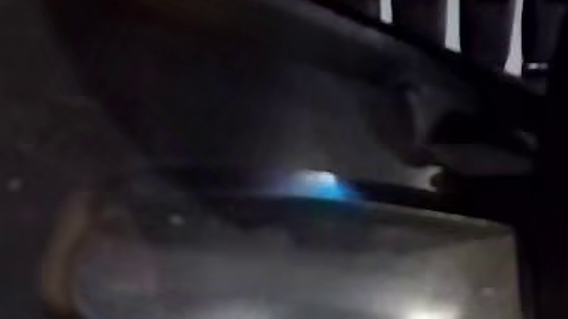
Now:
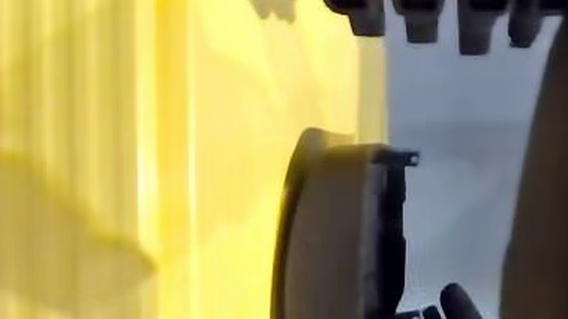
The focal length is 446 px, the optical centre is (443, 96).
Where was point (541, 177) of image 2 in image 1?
on the gripper
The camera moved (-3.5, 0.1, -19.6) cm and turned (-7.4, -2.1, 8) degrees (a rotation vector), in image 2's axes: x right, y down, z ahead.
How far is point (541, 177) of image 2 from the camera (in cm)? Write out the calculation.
In image 1: it moves with the camera, so can't triangulate
Depth ≈ 6.4 cm
